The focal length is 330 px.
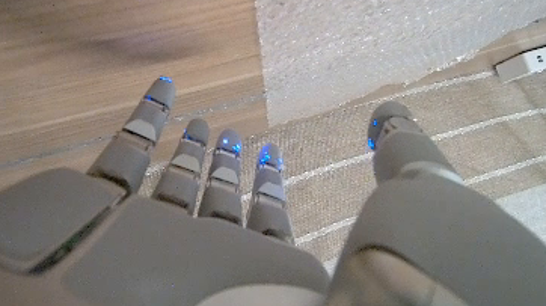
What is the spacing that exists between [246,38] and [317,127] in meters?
0.493

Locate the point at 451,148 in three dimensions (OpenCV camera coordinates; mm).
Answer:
(404, -11, 791)

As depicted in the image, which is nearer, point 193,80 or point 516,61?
point 193,80

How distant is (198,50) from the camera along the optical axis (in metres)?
0.220

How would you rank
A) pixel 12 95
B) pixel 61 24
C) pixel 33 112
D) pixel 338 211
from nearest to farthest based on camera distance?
1. pixel 61 24
2. pixel 12 95
3. pixel 33 112
4. pixel 338 211

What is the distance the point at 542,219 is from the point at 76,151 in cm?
98.0

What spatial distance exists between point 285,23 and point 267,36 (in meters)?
0.018

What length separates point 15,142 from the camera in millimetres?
266

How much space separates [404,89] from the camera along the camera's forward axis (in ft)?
2.551

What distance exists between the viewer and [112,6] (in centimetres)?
14.9

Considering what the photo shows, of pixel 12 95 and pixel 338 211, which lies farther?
pixel 338 211

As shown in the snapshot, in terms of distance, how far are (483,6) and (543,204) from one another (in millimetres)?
694

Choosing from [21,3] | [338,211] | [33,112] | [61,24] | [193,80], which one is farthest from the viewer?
[338,211]

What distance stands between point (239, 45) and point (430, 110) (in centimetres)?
67.3

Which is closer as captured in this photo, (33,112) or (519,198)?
(33,112)

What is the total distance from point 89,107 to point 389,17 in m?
0.254

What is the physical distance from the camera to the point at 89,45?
173 mm

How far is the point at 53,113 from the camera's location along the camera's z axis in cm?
23.9

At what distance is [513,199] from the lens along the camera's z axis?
818 millimetres

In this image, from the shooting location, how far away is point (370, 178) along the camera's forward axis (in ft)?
2.389

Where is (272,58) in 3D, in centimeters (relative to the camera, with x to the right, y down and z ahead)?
(-0.2, -7.5, 28.2)

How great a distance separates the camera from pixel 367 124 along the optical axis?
743mm

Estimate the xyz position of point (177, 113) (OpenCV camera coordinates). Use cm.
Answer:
(-10.2, -3.9, 34.7)
